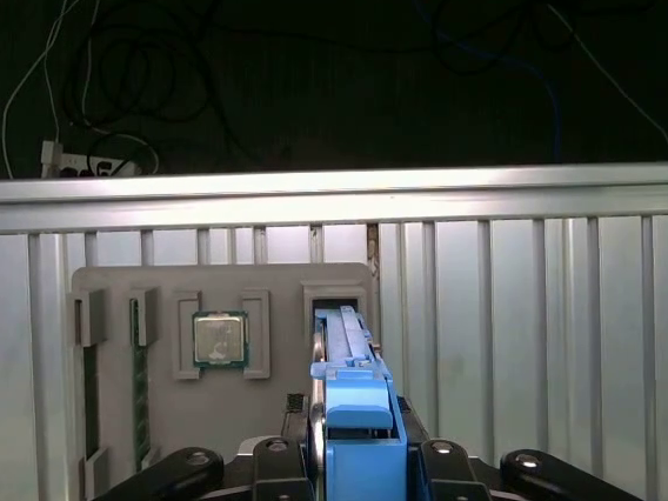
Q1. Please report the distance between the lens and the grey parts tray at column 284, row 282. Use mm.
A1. 321 mm.

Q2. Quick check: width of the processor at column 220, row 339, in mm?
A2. 36 mm.

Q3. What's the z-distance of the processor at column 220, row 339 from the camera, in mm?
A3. 308 mm.

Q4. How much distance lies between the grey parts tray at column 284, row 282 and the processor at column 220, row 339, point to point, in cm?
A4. 5.6 cm.

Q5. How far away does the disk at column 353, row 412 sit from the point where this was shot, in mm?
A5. 121 mm.

